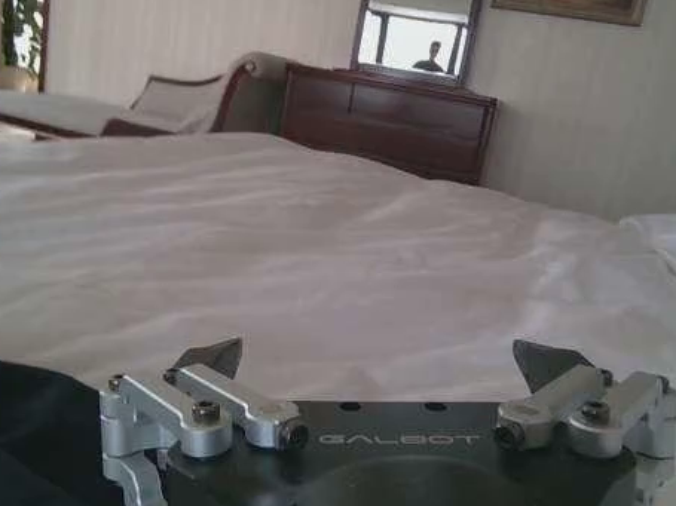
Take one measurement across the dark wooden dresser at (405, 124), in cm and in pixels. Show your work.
Physical span: about 113.1 cm
Endpoints: (286, 100), (488, 142)
Span in pixels = sqrt((488 - 286)^2 + (142 - 100)^2) = 206 px
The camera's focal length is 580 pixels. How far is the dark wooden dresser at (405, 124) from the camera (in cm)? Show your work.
Depth = focal length * physical span / span in pixels = 580 * 113.1 / 206 = 318.4 cm
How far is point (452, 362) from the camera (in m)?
0.50
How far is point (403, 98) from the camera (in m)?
3.06
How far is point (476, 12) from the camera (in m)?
3.31
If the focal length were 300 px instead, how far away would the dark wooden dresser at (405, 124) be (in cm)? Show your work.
Depth = focal length * physical span / span in pixels = 300 * 113.1 / 206 = 164.7 cm
